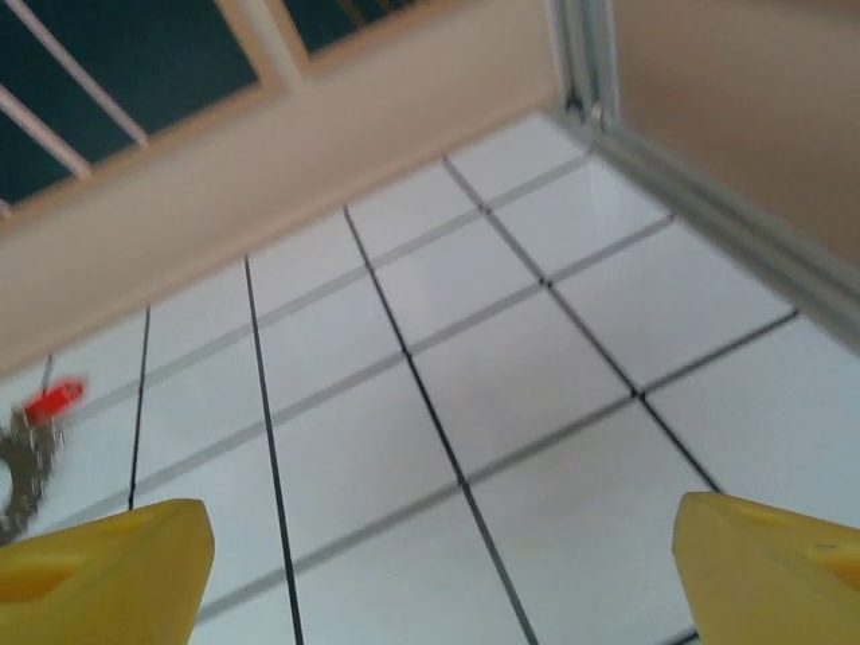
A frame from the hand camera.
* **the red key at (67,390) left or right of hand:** Left
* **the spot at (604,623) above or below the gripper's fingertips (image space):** Below
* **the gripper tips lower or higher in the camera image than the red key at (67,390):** Lower
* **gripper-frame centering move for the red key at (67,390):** Left 29.7 centimetres, down 16.3 centimetres
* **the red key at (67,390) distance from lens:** 42.6 centimetres
